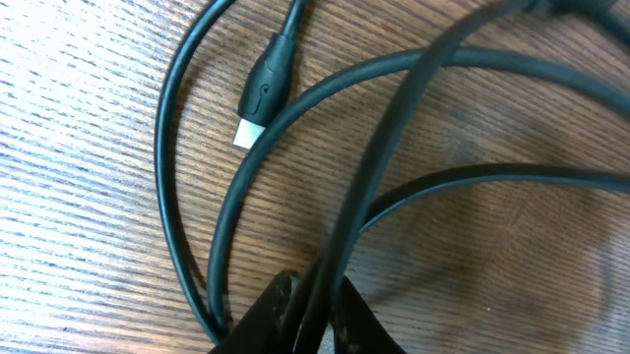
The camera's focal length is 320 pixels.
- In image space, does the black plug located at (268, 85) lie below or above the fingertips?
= above
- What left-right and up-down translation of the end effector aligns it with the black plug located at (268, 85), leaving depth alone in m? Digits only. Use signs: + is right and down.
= -0.010, -0.059
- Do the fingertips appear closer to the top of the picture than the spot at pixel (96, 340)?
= yes
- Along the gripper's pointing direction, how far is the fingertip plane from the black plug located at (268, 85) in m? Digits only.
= 0.008
